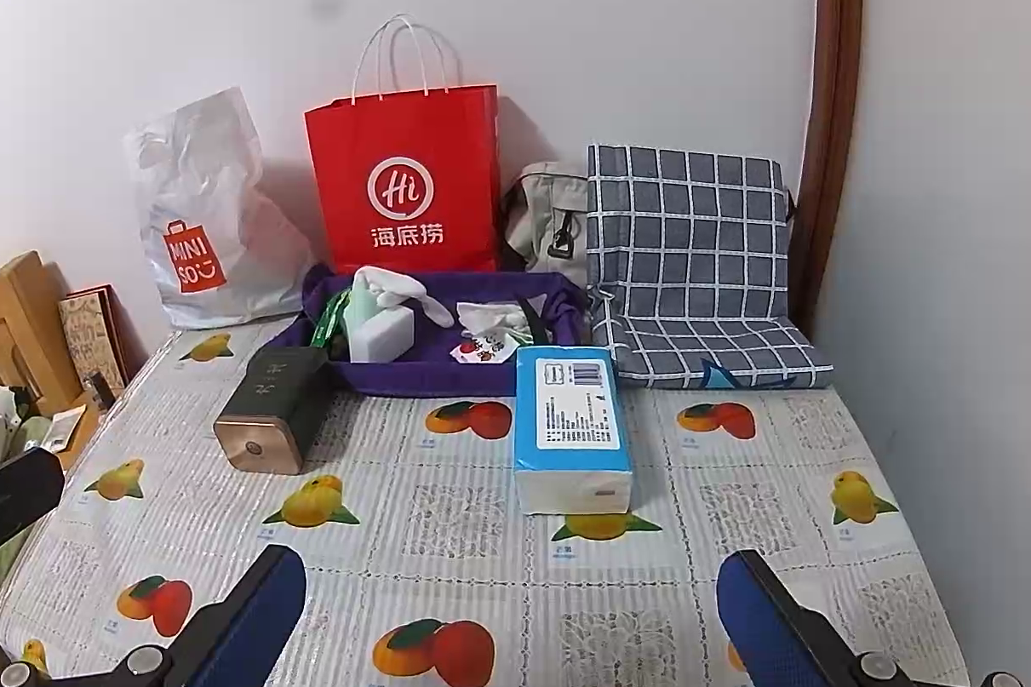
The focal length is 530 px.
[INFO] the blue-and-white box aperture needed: 86mm
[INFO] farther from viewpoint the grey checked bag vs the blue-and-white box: The grey checked bag
